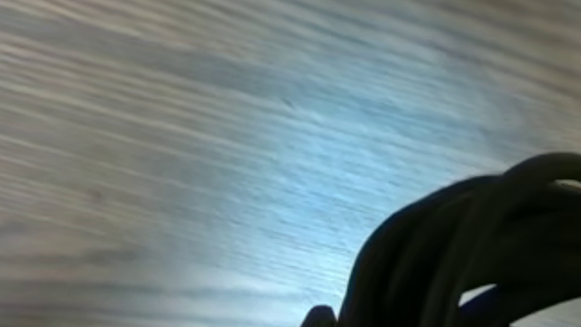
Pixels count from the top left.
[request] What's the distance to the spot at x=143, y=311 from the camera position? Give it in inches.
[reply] 10.4
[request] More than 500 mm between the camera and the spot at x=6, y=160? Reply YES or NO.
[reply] NO
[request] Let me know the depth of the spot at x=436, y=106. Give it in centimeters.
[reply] 18.2
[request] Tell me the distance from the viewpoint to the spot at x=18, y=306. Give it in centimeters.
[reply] 28.0
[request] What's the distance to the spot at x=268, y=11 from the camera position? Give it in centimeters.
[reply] 17.9
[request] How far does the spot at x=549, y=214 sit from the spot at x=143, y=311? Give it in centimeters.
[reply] 21.2
